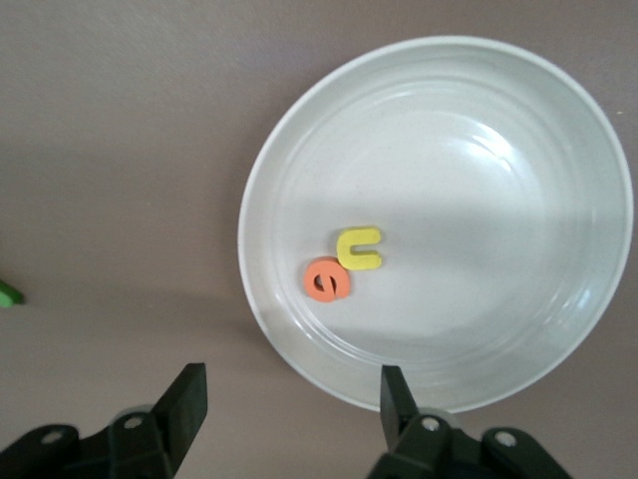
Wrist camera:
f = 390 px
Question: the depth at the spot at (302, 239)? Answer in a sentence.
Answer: From where the picture was taken, the spot at (302, 239) is about 0.217 meters away.

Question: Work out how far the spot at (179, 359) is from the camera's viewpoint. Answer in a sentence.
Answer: By my estimate, the spot at (179, 359) is 0.242 meters from the camera.

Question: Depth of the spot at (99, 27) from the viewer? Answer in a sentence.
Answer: In camera coordinates, the spot at (99, 27) has a depth of 0.191 meters.

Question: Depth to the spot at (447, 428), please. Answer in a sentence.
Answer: The camera sees the spot at (447, 428) at a depth of 0.109 meters.

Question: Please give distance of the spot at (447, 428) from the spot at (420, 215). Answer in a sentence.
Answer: Going straight from the spot at (447, 428) to the spot at (420, 215) covers 0.126 meters.

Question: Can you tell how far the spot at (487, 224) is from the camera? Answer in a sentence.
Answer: The camera sees the spot at (487, 224) at a depth of 0.215 meters.

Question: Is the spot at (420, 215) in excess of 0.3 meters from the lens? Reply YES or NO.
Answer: NO

